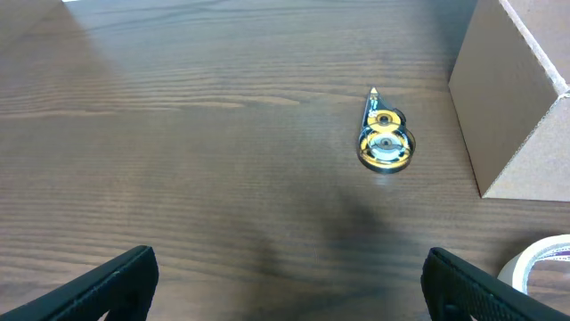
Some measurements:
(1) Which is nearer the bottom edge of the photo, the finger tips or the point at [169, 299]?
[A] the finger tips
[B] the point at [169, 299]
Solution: B
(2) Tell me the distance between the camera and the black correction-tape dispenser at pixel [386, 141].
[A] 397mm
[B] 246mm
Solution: B
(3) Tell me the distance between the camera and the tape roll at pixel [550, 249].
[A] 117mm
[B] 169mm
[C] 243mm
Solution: B
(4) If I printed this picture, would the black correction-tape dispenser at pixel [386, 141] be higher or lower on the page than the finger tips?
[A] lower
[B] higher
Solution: B
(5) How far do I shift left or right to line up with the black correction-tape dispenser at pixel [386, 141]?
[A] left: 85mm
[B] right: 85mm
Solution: B
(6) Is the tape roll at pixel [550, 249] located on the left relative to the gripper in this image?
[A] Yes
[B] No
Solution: B
